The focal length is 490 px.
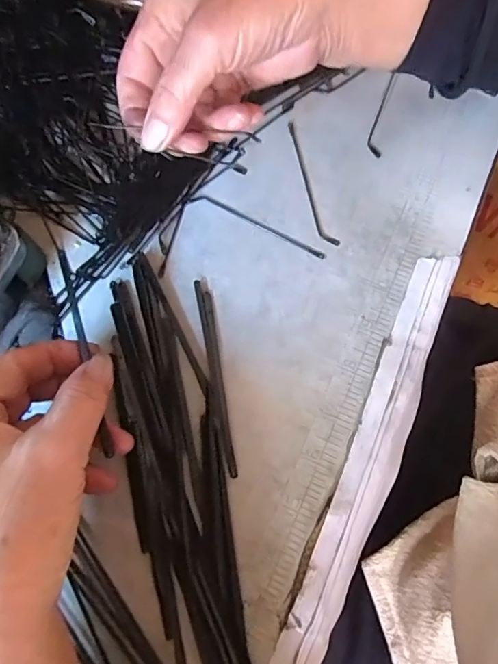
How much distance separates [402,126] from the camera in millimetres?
303

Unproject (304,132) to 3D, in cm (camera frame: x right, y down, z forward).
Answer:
(3.5, -12.4, 30.6)

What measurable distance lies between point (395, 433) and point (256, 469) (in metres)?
0.07

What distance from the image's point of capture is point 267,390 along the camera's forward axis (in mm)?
259

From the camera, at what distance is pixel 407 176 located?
0.29 meters

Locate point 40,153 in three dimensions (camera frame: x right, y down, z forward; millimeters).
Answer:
(-129, -110, 305)

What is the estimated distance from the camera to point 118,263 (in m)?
0.28

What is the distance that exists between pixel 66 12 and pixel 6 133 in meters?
0.08

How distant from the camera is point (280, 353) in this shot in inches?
10.36

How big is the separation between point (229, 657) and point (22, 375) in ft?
0.50

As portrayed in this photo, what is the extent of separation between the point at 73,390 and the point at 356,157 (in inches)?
8.34

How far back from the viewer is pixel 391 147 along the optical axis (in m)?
0.30

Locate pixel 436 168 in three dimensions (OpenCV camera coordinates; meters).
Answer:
(0.112, -0.097, 0.294)

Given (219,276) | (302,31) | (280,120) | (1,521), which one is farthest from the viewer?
(280,120)

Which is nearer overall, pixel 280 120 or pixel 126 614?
pixel 126 614

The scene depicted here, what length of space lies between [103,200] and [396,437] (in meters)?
0.21

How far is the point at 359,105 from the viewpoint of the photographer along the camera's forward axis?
12.06 inches

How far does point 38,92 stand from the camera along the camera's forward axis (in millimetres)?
305

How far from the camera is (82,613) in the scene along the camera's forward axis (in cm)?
22.9

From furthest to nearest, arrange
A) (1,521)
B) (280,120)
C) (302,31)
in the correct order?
(280,120)
(302,31)
(1,521)

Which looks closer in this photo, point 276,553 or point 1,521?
point 1,521

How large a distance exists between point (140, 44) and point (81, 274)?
12.4 cm

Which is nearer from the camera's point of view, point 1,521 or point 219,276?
point 1,521
